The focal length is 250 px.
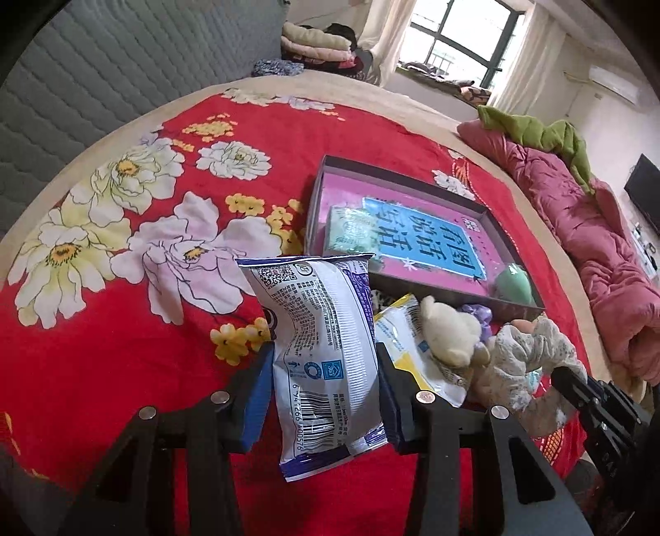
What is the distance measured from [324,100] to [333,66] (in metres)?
1.110

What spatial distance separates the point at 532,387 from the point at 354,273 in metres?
0.169

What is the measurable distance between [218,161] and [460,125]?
3.707ft

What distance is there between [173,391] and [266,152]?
0.337 meters

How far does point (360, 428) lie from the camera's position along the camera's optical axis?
96mm

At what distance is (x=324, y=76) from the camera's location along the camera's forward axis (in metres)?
1.112

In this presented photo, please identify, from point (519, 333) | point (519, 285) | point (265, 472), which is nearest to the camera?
point (265, 472)

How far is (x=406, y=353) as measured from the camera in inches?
6.66

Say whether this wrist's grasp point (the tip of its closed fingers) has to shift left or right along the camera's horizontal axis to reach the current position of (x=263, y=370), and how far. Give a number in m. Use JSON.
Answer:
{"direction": "left", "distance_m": 0.025}

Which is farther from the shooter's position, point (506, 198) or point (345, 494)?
point (506, 198)

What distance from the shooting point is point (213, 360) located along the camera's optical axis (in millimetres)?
146

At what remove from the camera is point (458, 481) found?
40 millimetres

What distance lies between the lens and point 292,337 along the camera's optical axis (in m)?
0.103

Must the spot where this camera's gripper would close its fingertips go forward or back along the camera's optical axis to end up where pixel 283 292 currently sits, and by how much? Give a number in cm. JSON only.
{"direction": "back", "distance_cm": 2.5}

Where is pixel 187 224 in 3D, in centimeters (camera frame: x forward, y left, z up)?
(22.6, 14.0, 5.9)

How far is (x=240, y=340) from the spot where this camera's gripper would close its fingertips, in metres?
0.064

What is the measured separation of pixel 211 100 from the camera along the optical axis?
42.7 cm

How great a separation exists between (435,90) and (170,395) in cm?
314.8

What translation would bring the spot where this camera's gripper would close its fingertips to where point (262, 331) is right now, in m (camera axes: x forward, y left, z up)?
(0.040, 0.043, 0.001)

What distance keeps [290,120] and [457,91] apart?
279.0 centimetres

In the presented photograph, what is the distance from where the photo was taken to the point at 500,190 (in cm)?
53.6

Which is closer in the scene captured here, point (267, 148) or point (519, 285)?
point (519, 285)

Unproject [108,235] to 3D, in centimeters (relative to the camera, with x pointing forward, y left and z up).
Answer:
(18.2, 21.7, 4.7)

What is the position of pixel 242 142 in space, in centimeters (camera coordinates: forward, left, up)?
(34.0, 13.0, 22.0)

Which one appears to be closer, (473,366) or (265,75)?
(473,366)

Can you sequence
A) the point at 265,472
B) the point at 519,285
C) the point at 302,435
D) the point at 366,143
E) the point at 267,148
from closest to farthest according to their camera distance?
the point at 302,435 < the point at 265,472 < the point at 519,285 < the point at 267,148 < the point at 366,143

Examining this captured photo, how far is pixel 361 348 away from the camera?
98 mm
